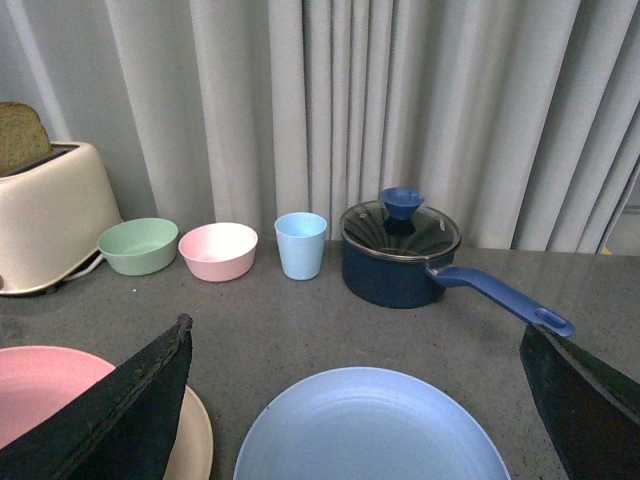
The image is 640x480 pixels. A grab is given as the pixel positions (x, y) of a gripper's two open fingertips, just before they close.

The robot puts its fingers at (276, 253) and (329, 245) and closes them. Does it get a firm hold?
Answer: Yes

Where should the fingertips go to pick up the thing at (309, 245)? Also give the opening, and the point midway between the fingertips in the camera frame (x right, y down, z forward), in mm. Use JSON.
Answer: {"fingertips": [[272, 252], [330, 251]], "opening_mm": 84, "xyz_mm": [-27, 10, 578]}

